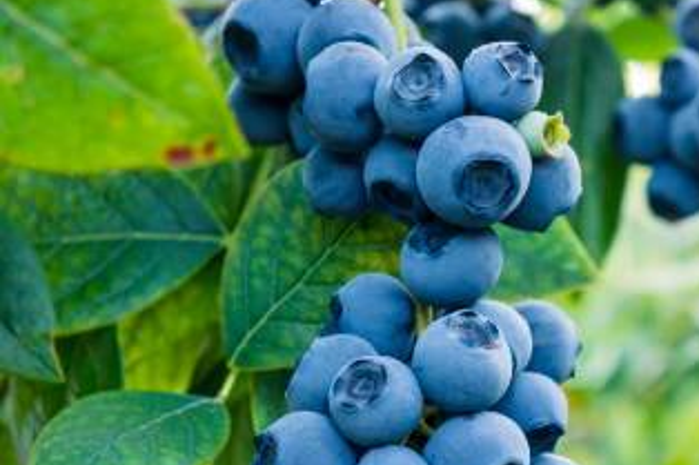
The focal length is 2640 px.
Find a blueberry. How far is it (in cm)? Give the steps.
Position in the image: (473, 172)
Edges: (421, 192), (526, 150)
Size in pixels = √((526 − 421)² + (192 − 150)²) = 113 px
Actual size ≈ 1.5 cm
Distance from the camera = focal length × actual size / size in pixels = 2640 × 1.5 / 113 = 35.0 cm
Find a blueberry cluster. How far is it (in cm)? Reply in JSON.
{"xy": [397, 461], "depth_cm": 34.7}
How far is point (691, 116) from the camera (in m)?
0.515
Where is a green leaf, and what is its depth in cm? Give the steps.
Position in the image: (588, 125)
Edges: (577, 25), (604, 256)
Size in pixels = √((604 − 577)² + (256 − 25)²) = 233 px
Actual size ≈ 4.7 cm
Distance from the camera = focal length × actual size / size in pixels = 2640 × 4.7 / 233 = 53.3 cm
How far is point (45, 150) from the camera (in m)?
0.322
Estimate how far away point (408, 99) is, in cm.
36.2
